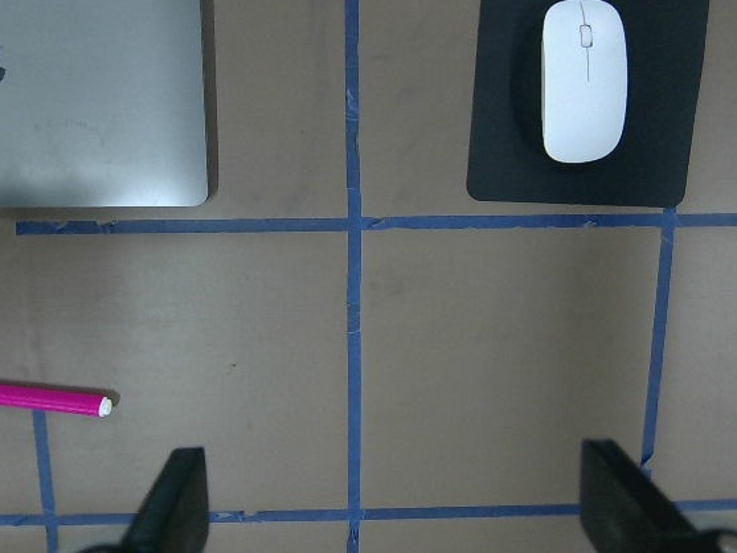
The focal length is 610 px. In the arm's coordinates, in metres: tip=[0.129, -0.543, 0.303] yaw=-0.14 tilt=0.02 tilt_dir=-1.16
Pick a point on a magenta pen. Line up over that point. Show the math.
Magenta pen: pixel (45, 400)
Going straight down, the gripper lands at: (356, 267)
Offset right in the image ≈ -0.240 m
Offset up in the image ≈ -0.097 m
Image right, in the arm's axes = (cos(yaw), sin(yaw)) = (cos(-0.14), sin(-0.14)) = (0.990, -0.140)
Image up, in the arm's axes = (-sin(yaw), cos(yaw)) = (0.140, 0.990)
Move = offset right × image right + offset up × image up = -0.240 × (0.990, -0.140) + (-0.097) × (0.140, 0.990) = (-0.251, -0.062) m
Goal = tip + move = (0.129, -0.543) + (-0.251, -0.062) = (-0.122, -0.605) m
Length of the move = √((-0.251)² + (-0.062)²) = 0.259 m
Lined up already (within 0.02 m)? 0.259 ≥ 0.02, so no
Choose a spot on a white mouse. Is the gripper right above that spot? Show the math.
White mouse: pixel (584, 42)
Going straight down, the gripper lands at: (356, 267)
Offset right in the image ≈ 0.156 m
Offset up in the image ≈ 0.156 m
Image right, in the arm's axes = (cos(yaw), sin(yaw)) = (cos(-0.14), sin(-0.14)) = (0.990, -0.140)
Image up, in the arm's axes = (-sin(yaw), cos(yaw)) = (0.140, 0.990)
Move = offset right × image right + offset up × image up = 0.156 × (0.990, -0.140) + 0.156 × (0.140, 0.990) = (0.176, 0.133) m
Goal = tip + move = (0.129, -0.543) + (0.176, 0.133) = (0.305, -0.410) m
Length of the move = √(0.176² + 0.133²) = 0.221 m
Lined up (within 0.02 m)? 0.221 ≥ 0.02, so no
